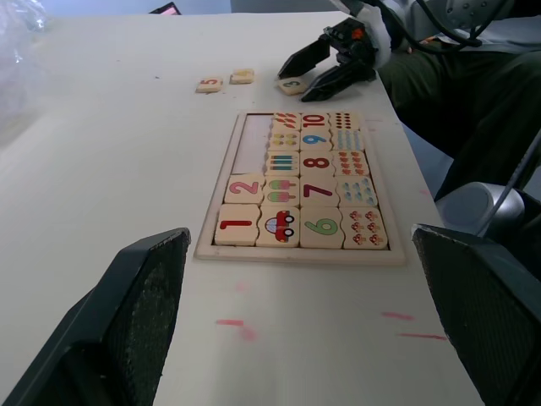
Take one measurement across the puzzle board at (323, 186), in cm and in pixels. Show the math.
Physical size ≈ 13.0 cm
Opposite edges: (216, 183), (384, 189)
Size in pixels = √((384 - 216)² + (189 - 183)²) = 168 px
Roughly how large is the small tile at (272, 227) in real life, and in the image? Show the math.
Physical size ≈ 2.8 cm
Opposite edges: (258, 227), (299, 227)
Size in pixels = 299 - 258 = 41 px
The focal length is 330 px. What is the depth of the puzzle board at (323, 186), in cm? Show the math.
Distance from the camera = focal length × physical size / size in pixels = 330 × 13.0 / 168 = 25.5 cm
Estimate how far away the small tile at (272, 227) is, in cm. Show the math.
Distance from the camera = focal length × physical size / size in pixels = 330 × 2.8 / 41 = 22.5 cm
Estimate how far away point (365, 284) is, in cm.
19.3
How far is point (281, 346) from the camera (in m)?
0.168
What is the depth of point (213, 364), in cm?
16.1
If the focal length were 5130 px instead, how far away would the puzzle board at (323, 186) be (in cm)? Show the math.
Distance from the camera = focal length × physical size / size in pixels = 5130 × 13.0 / 168 = 397.0 cm
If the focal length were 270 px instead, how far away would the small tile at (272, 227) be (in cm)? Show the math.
Distance from the camera = focal length × physical size / size in pixels = 270 × 2.8 / 41 = 18.4 cm
